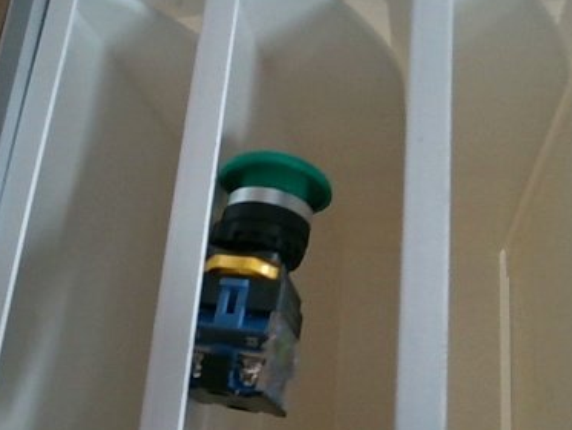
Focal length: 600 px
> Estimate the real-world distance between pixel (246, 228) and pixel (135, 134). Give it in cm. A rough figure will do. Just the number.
10
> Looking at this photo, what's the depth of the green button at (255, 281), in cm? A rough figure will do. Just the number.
17
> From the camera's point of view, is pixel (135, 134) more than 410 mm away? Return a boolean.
false
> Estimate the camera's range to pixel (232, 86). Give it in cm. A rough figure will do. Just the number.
20
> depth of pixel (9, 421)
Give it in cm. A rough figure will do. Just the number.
18
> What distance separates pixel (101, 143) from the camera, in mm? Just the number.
233
